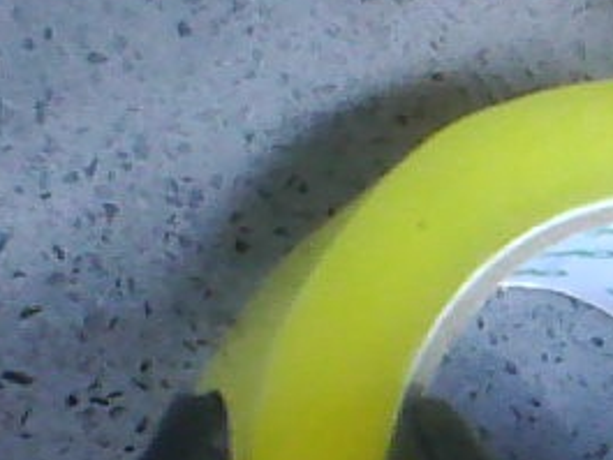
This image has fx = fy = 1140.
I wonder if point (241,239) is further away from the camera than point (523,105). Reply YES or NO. YES.
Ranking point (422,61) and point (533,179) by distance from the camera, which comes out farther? Between point (533,179) and point (422,61), the one that lies farther from the camera is point (422,61).
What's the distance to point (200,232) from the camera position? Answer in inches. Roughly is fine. The camera is separated from point (200,232) by 7 inches.
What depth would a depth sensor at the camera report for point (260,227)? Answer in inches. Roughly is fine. Point (260,227) appears at a camera distance of 7 inches.
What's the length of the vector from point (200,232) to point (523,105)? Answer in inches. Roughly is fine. The estimated distance from point (523,105) to point (200,232) is 2 inches.
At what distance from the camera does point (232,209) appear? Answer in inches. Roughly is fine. In this image, the depth of point (232,209) is roughly 7 inches.
